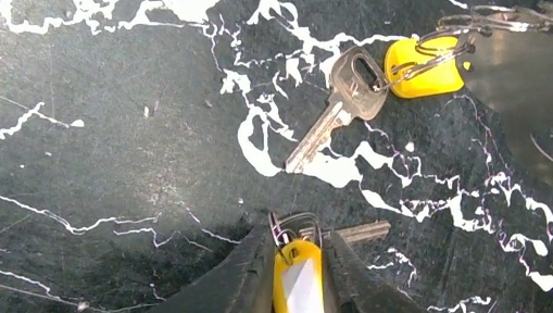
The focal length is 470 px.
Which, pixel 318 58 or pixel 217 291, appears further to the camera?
pixel 318 58

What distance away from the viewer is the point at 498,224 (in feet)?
0.71

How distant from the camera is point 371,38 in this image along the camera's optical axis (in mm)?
173

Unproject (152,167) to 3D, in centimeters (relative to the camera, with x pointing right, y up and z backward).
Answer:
(-3.4, -0.3, -13.3)

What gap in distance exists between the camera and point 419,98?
187mm

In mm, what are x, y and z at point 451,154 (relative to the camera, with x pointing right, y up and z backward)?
(75, 1, -197)

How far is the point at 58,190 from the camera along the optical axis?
0.399 ft

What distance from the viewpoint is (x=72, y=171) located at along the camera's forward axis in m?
0.12

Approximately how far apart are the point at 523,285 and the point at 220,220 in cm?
17.2

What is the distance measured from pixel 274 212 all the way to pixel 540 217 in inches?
6.30

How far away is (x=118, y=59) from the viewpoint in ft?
0.42

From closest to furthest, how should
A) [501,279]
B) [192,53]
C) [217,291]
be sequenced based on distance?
[217,291]
[192,53]
[501,279]

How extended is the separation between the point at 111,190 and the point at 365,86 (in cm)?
9.3

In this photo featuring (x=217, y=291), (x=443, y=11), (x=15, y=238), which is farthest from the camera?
(x=443, y=11)

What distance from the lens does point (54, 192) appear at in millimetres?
121

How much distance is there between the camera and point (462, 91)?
0.20 m

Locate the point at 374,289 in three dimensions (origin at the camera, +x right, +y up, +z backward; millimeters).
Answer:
(19, -26, -91)

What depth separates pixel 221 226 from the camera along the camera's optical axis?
14.4 centimetres

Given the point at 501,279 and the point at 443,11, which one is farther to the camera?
the point at 501,279

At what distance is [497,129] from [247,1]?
0.443ft

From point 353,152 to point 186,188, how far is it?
64 millimetres

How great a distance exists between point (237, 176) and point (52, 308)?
0.201ft

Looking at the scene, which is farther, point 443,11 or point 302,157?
point 443,11
